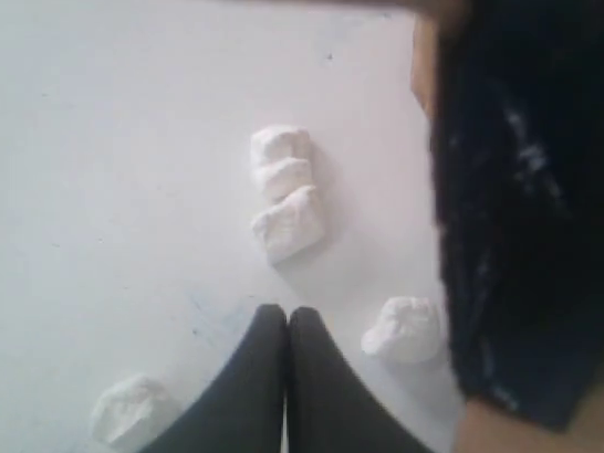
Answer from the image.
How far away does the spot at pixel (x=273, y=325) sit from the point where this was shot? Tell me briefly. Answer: It's 0.105 m away.
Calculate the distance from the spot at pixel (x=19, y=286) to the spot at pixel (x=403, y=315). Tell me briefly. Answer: They're about 0.133 m apart.
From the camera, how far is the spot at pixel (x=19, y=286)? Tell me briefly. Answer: Around 0.193 m.
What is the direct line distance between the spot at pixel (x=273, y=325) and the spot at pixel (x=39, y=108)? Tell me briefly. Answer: Estimated: 0.159 m.
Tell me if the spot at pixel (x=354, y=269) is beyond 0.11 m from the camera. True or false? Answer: True
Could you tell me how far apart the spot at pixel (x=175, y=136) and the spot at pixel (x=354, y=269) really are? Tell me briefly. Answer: Around 0.086 m, point to point.
